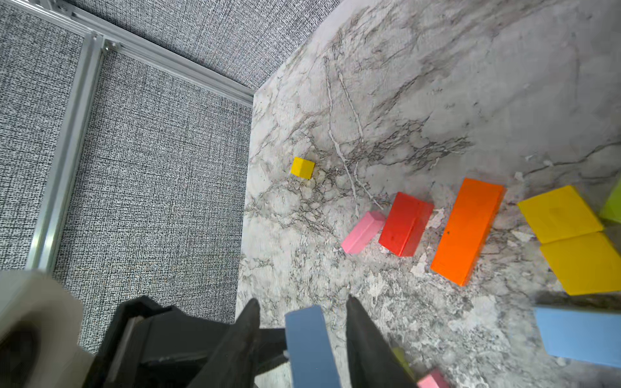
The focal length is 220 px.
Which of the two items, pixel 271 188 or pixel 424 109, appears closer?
pixel 424 109

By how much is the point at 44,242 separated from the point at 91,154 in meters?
0.192

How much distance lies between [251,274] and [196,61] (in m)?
0.598

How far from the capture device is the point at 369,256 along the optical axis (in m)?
0.296

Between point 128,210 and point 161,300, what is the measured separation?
22.6cm

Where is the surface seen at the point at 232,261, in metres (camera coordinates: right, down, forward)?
(-0.217, 0.213, 0.675)

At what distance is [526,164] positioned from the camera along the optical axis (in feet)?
0.617

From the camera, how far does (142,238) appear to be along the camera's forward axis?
547 mm

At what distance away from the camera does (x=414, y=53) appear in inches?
11.34

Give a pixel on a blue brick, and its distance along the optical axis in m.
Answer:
[307,346], 0.080 m

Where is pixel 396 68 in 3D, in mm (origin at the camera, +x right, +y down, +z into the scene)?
(133, -158, 307)

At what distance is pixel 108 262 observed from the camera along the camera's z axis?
500 millimetres

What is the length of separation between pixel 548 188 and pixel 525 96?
0.080 meters

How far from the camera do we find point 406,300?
0.817 feet

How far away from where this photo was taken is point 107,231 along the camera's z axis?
1.671 feet

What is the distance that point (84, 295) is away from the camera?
0.471 m

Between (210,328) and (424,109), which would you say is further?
(424,109)

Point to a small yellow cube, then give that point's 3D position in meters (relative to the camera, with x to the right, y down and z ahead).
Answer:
(302, 167), at (0.000, -0.035, 0.404)
